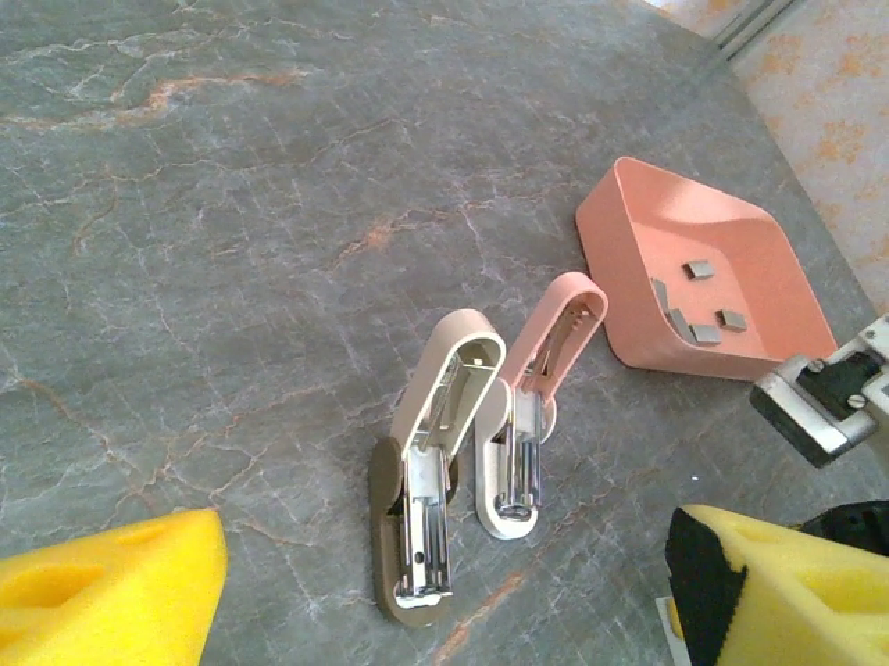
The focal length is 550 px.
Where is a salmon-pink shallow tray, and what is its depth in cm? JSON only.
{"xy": [627, 264], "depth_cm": 30.4}
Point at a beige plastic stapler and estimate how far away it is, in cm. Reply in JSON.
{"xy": [442, 403], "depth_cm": 19.4}
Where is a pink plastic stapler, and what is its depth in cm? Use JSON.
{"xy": [549, 325], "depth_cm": 21.7}
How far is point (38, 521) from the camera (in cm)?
15.7
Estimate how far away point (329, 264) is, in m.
0.247
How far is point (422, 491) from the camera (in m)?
0.200
